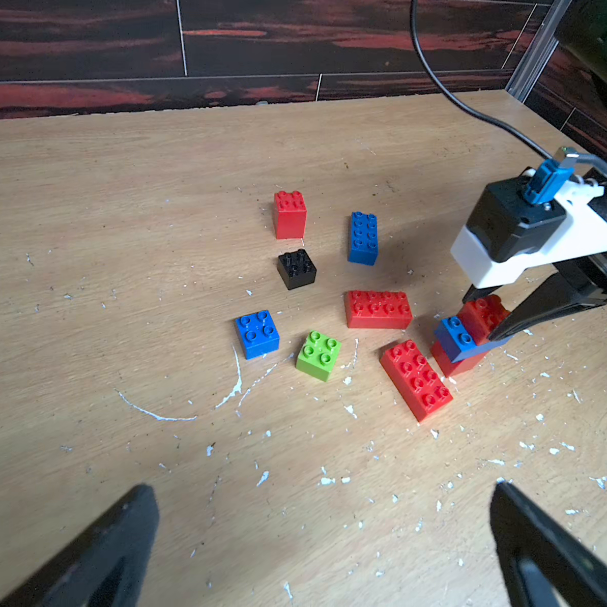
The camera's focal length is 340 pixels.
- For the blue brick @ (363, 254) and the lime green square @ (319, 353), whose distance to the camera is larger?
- the blue brick
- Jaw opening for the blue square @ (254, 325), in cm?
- 3.2 centimetres
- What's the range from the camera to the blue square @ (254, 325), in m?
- 0.308 metres
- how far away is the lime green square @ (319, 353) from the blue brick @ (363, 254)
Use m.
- 0.137 metres
